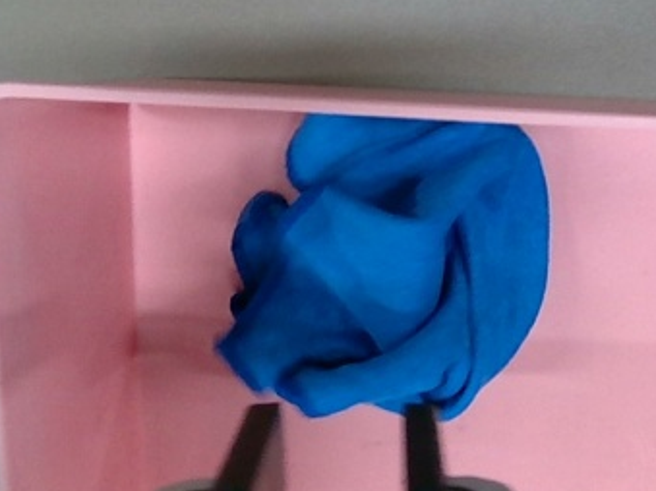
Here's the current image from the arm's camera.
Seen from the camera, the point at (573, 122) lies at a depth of 21 centimetres.
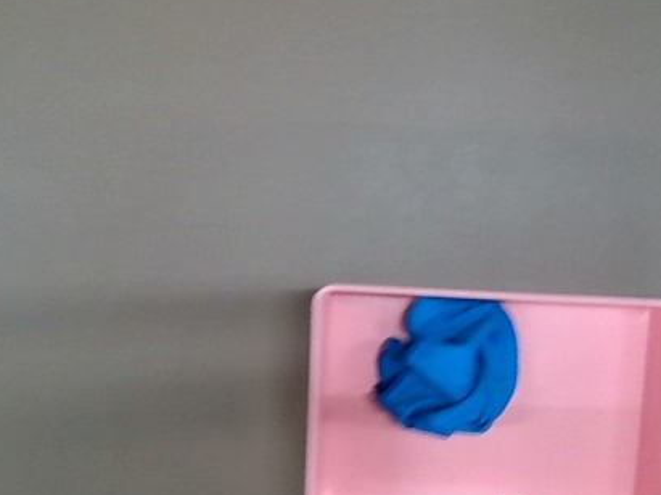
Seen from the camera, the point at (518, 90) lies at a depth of 57 centimetres.
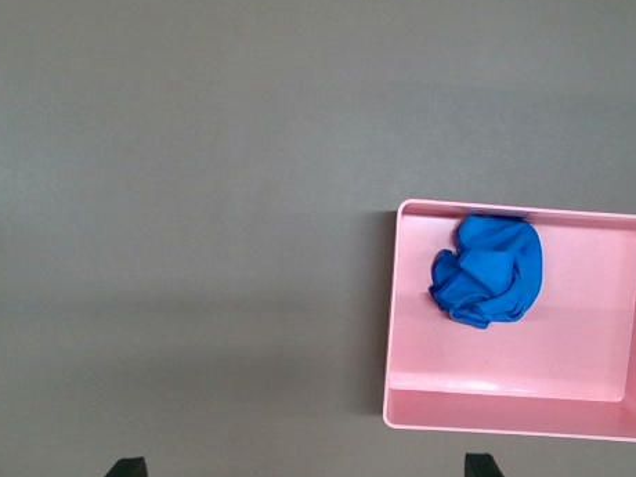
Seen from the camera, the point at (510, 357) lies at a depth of 65 centimetres.
